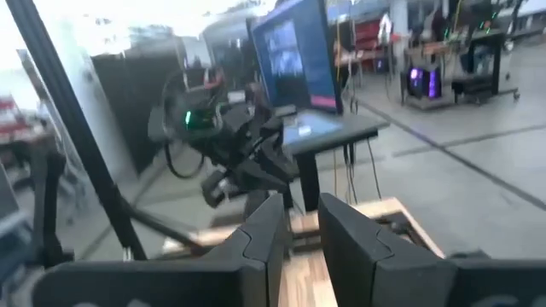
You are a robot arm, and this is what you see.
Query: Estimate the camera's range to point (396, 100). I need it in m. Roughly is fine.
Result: 5.4 meters
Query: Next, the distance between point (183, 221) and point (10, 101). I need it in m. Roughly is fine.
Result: 2.3 meters
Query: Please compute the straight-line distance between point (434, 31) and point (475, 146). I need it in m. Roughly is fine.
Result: 2.7 meters
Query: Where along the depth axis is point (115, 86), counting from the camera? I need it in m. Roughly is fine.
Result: 4.0 meters
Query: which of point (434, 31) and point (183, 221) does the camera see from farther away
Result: point (434, 31)
